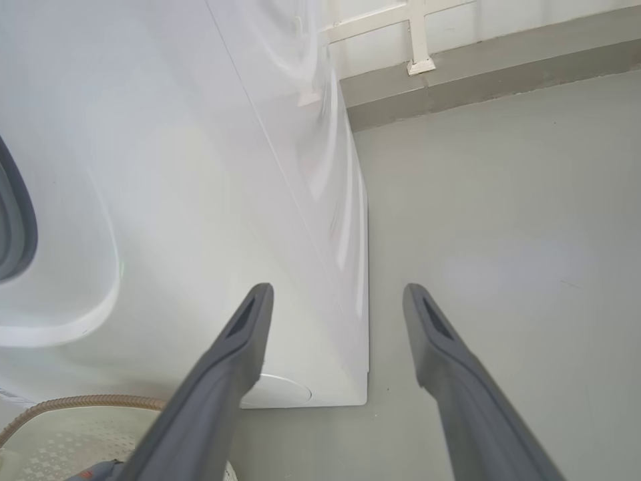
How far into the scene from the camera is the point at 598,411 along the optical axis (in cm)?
30.2

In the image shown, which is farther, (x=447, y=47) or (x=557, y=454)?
(x=447, y=47)

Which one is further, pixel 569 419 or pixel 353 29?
pixel 353 29

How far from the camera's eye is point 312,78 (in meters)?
0.320

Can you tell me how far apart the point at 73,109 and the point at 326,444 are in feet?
1.254

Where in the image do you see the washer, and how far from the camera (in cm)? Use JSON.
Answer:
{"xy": [166, 166], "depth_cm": 15.2}

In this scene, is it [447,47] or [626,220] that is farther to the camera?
[447,47]

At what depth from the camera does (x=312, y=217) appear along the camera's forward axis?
0.846 feet

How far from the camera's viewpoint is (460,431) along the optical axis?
65mm

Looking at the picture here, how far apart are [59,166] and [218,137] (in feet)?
0.358

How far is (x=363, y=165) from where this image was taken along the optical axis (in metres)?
0.738

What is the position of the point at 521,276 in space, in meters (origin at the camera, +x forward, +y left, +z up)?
(0.433, -0.270, -0.048)

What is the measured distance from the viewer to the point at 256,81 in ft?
0.607

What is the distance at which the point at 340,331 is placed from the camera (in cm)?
29.2

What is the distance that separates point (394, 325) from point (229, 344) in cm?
39.7

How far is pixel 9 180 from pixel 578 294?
0.553 m

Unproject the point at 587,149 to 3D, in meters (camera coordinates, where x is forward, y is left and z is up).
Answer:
(0.555, -0.469, 0.159)

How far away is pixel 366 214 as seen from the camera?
0.603 m
